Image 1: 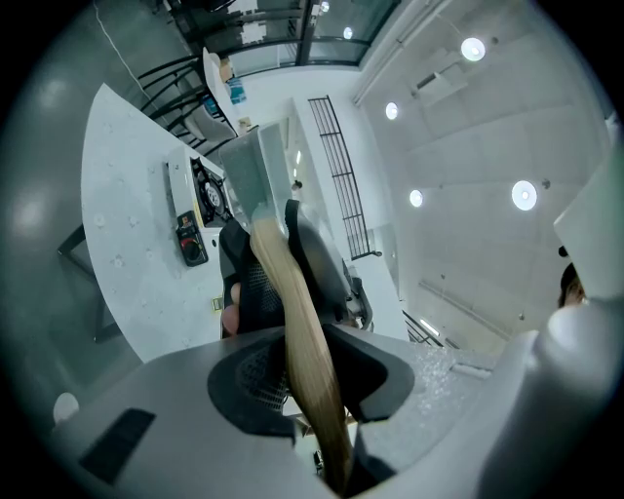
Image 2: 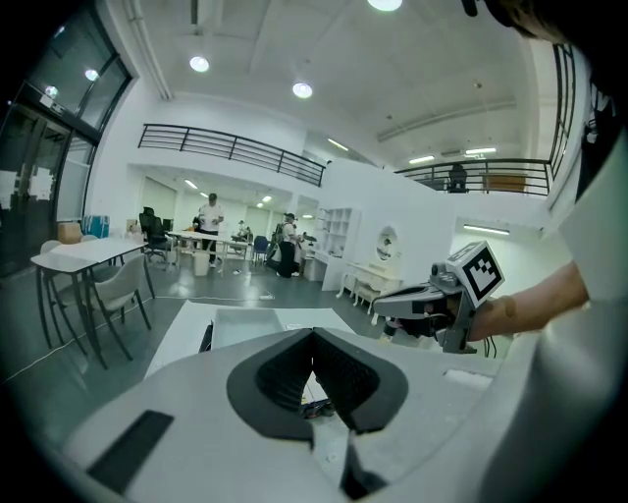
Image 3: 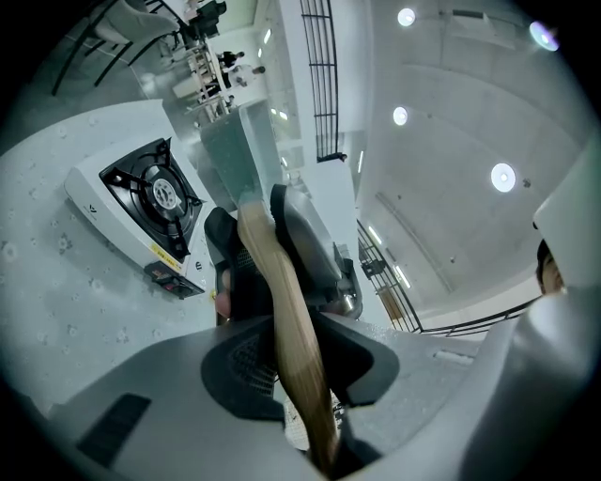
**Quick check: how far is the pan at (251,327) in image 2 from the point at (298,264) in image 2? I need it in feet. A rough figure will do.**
10 ft

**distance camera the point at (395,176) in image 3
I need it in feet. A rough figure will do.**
14 ft

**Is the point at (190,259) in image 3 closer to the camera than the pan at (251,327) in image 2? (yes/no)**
Yes

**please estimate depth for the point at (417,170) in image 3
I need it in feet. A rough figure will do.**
11 ft

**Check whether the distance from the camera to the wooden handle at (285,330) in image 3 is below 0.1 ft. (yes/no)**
No

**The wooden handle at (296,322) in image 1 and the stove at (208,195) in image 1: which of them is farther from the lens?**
The stove

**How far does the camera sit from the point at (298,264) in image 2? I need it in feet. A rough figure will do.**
12 ft

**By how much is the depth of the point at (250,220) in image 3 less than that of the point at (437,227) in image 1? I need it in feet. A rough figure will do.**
12 ft

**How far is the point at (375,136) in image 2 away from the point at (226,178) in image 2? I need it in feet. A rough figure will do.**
17 ft

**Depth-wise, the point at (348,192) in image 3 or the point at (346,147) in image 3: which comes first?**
The point at (348,192) in image 3

